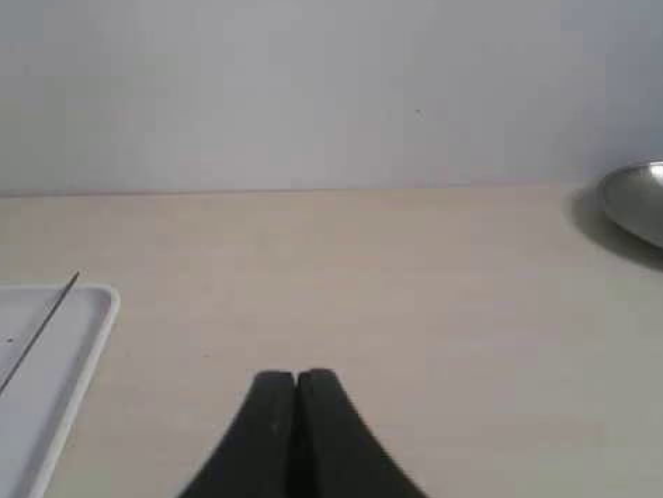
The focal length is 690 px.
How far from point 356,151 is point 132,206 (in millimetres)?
224

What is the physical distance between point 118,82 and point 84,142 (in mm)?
75

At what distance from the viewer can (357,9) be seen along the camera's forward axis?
597 millimetres

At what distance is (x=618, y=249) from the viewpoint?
0.591 metres

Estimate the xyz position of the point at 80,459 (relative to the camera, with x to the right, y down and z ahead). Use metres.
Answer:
(-0.139, 0.117, 0.383)

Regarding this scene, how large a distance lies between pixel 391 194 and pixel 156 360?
314 millimetres

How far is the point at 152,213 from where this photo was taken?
0.650 m

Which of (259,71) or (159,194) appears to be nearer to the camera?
(259,71)

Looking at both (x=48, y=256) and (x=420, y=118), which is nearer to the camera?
(x=48, y=256)

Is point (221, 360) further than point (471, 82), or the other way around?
point (471, 82)

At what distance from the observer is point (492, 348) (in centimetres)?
47.3

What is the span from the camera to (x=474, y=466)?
384mm

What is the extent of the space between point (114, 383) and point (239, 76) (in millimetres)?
315

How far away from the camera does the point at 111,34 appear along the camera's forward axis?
60.6 cm

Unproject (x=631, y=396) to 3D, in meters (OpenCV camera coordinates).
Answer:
(0.179, 0.088, 0.434)

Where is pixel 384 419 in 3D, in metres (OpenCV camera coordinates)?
(0.031, 0.100, 0.412)

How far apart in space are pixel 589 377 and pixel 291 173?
13.62 inches

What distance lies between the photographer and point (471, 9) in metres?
0.599

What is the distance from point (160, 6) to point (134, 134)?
0.418 feet

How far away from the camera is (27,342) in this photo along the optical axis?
47.4 centimetres

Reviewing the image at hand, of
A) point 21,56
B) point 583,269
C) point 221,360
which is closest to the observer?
point 221,360

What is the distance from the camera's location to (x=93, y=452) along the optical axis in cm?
38.7

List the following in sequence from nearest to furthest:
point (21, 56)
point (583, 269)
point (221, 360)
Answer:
point (221, 360), point (583, 269), point (21, 56)
